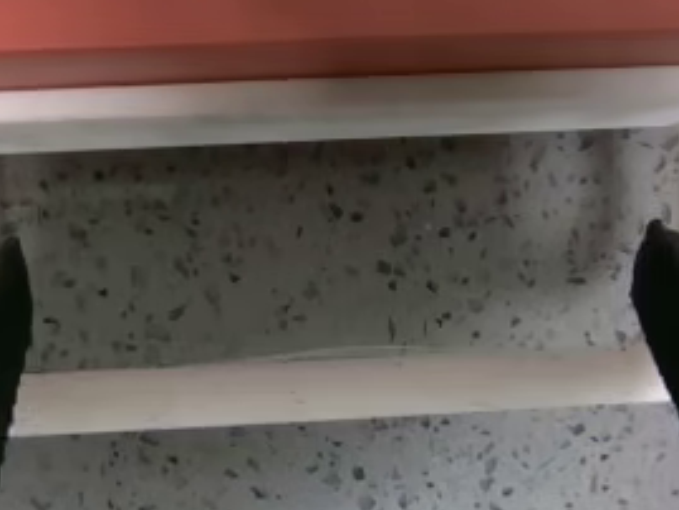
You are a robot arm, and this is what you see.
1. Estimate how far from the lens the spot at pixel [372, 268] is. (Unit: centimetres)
The spot at pixel [372, 268] sits 18.0 centimetres from the camera.
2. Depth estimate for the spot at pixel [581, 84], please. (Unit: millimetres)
Relative to the camera, the spot at pixel [581, 84] sits at a depth of 126 millimetres.
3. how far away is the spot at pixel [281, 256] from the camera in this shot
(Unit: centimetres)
The distance from the camera to the spot at pixel [281, 256] is 17.8 centimetres.
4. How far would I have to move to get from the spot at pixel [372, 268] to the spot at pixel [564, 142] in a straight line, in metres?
The spot at pixel [372, 268] and the spot at pixel [564, 142] are 0.051 metres apart.
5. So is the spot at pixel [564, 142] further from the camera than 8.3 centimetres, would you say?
Yep.
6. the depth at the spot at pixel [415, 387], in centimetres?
The spot at pixel [415, 387] sits 13.6 centimetres from the camera.
